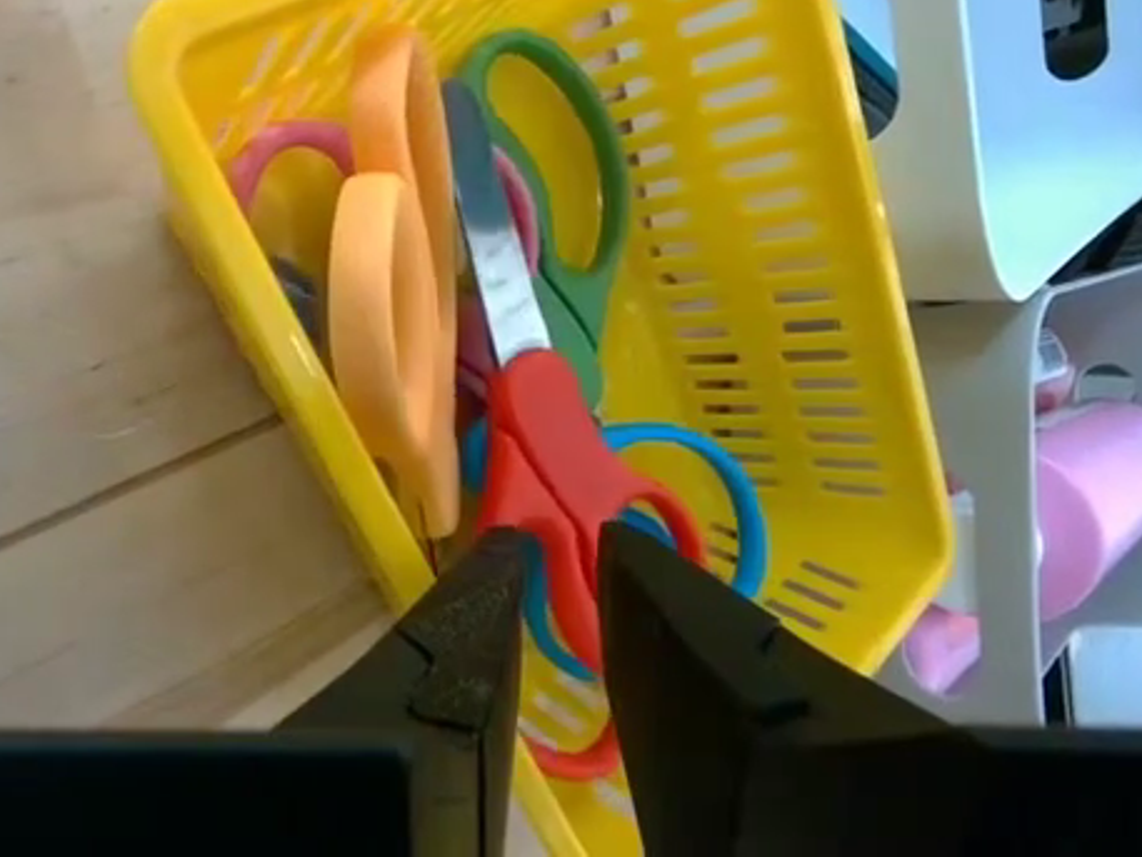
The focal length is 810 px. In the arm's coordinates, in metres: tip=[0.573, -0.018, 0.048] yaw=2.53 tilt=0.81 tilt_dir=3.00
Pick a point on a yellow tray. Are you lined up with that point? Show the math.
Yellow tray: at (775, 283)
Going straight down, the gripper lands at: (329, 514)
Gap right in the image ≈ 0.084 m
Gap up in the image ≈ 0.047 m
Image right, in the arm's axes = (cos(yaw), sin(yaw)) = (cos(2.53), sin(2.53)) = (-0.819, 0.574)
Image up, in the arm's axes = (-sin(yaw), cos(yaw)) = (-0.574, -0.819)
Move = gap right × image right + gap up × image up = 0.084 × (-0.819, 0.574) + 0.047 × (-0.574, -0.819) = (-0.096, 0.010) m
Target = tip + move = (0.573, -0.018) + (-0.096, 0.010) = (0.477, -0.008) m
Distance to move = √((-0.096)² + 0.010²) = 0.097 m
Lined up (within 0.02 m)? 0.097 ≥ 0.02, so no
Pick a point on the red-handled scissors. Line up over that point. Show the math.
Red-handled scissors: at (538, 458)
Going straight down, the gripper lands at: (329, 514)
Gap right in the image ≈ 0.012 m
Gap up in the image ≈ 0.012 m
Image right, in the arm's axes = (cos(yaw), sin(yaw)) = (cos(2.53), sin(2.53)) = (-0.819, 0.574)
Image up, in the arm's axes = (-sin(yaw), cos(yaw)) = (-0.574, -0.819)
Move = gap right × image right + gap up × image up = 0.012 × (-0.819, 0.574) + 0.012 × (-0.574, -0.819) = (-0.017, -0.003) m
Target = tip + move = (0.573, -0.018) + (-0.017, -0.003) = (0.556, -0.021) m
Distance to move = √((-0.017)² + (-0.003)²) = 0.017 m
Already lined up (within 0.02 m)? 0.017 < 0.02, so yes
